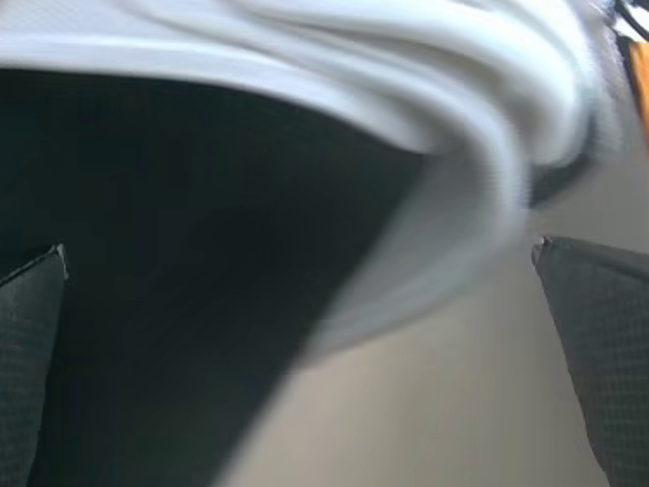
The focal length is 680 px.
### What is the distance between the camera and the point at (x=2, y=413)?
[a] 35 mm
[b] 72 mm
b

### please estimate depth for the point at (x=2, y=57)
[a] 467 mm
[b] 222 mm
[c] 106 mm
c

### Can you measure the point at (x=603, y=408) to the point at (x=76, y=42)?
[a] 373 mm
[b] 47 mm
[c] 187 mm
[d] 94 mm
d

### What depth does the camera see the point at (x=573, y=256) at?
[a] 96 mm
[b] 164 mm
a

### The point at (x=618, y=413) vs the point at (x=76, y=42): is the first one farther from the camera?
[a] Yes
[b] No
b

